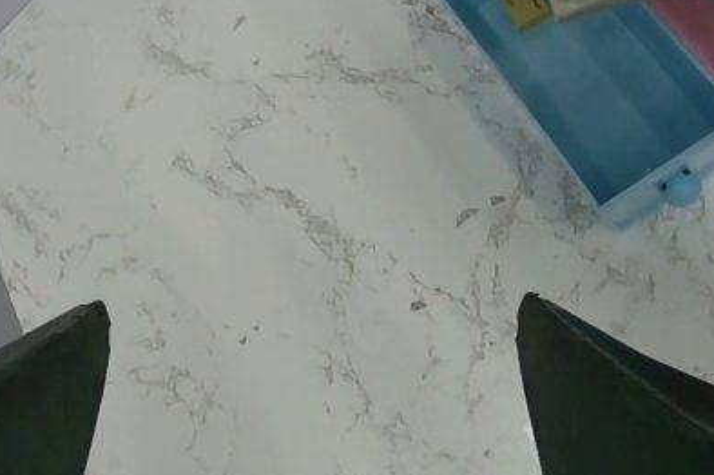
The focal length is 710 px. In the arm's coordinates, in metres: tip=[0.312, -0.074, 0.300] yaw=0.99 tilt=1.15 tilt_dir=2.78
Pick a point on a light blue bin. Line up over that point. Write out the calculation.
Light blue bin: pixel (640, 122)
Spot straight below the gripper: (541, 360)
Offset right in the picture ≈ 0.064 m
Offset up in the picture ≈ 0.128 m
Picture right, in the arm's axes = (cos(yaw), sin(yaw)) = (cos(0.99), sin(0.99)) = (0.549, 0.836)
Picture up, in the arm's axes = (-sin(yaw), cos(yaw)) = (-0.836, 0.549)
Move = offset right × picture right + offset up × picture up = 0.064 × (0.549, 0.836) + 0.128 × (-0.836, 0.549) = (-0.072, 0.124) m
New position = tip + move = (0.312, -0.074) + (-0.072, 0.124) = (0.240, 0.050) m
Distance to move = √((-0.072)² + 0.124²) = 0.143 m
Lined up before moving (within 0.02 m)? 0.143 ≥ 0.02, so no
